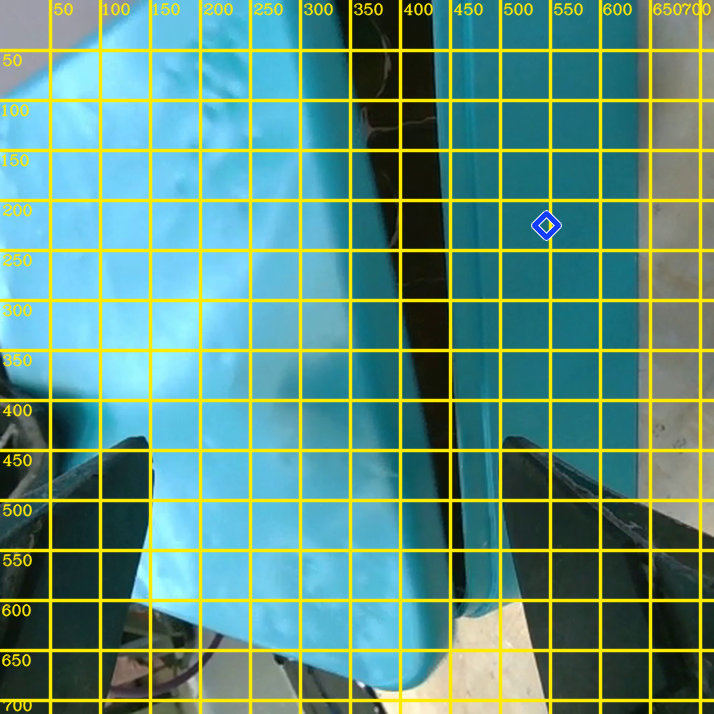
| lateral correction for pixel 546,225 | right |
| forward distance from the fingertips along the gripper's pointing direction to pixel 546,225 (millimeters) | 42 |
